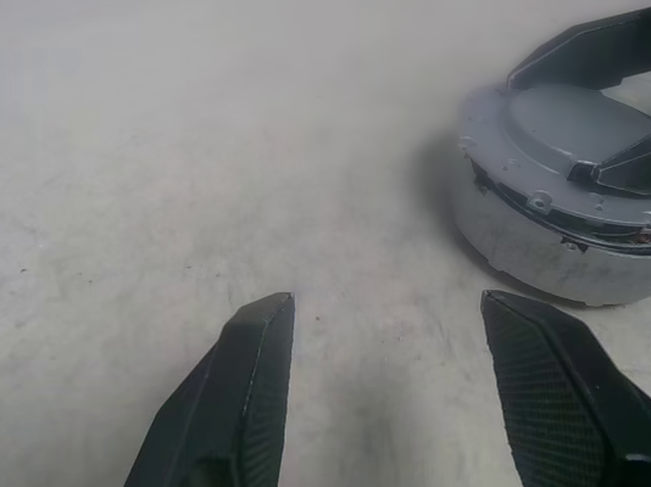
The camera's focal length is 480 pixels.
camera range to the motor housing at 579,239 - 14.4 cm
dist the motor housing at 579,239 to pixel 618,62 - 8.9 cm
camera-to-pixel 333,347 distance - 14.5 cm
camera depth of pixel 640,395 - 6.2 cm
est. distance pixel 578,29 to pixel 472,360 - 13.0 cm
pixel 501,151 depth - 16.2 cm
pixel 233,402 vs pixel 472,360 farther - pixel 472,360
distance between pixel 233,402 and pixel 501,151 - 13.1 cm
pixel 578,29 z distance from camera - 17.8 cm
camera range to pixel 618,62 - 18.6 cm
